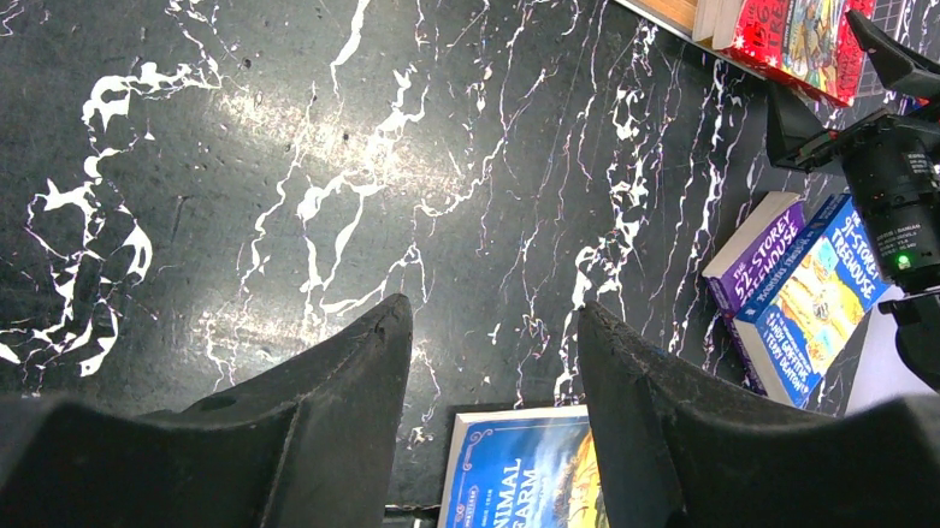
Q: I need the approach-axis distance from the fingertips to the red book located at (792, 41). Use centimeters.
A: Still 33.5 cm.
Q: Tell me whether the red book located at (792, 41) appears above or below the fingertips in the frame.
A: The red book located at (792, 41) appears above the fingertips in the frame.
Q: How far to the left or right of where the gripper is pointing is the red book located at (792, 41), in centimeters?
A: Roughly 25.2 cm right.
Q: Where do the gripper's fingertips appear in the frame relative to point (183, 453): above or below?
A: The gripper's fingertips appear above point (183, 453) in the frame.
